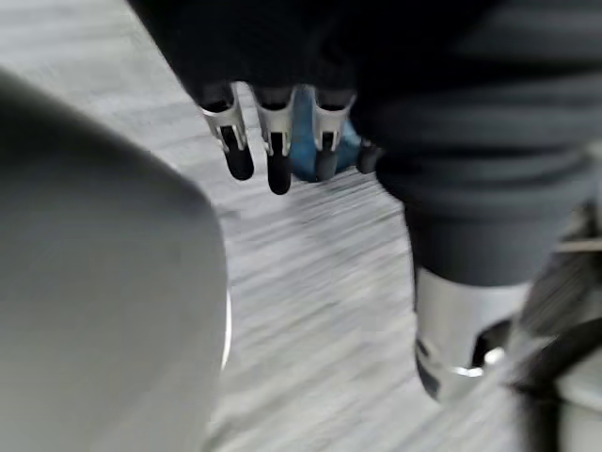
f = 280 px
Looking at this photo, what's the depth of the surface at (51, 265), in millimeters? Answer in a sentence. The surface at (51, 265) is at a depth of 100 mm.
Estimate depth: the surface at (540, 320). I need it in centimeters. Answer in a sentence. The surface at (540, 320) lies at roughly 89.1 cm from the camera.
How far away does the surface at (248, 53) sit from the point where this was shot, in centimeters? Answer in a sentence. The estimated depth of the surface at (248, 53) from the camera is 7.4 cm.
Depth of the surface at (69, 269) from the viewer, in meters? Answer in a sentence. The surface at (69, 269) has a depth from the camera of 0.105 m.
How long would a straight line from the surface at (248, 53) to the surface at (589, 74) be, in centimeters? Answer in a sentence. The surface at (589, 74) lies at a distance from the surface at (248, 53) of about 6.9 cm.
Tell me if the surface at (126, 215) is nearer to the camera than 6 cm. nope
